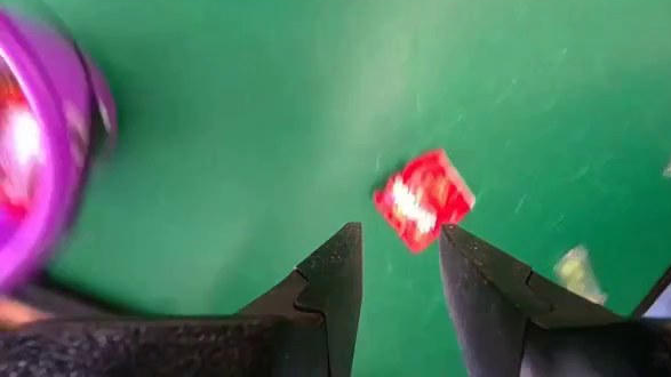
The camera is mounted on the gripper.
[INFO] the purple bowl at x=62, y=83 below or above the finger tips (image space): above
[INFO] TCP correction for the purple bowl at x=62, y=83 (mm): left by 143 and up by 38
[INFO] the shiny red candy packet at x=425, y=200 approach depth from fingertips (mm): 209
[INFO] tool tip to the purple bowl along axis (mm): 65
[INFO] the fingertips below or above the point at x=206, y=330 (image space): above
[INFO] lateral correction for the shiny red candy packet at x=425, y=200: right
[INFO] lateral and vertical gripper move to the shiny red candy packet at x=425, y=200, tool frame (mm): right by 40 and down by 80
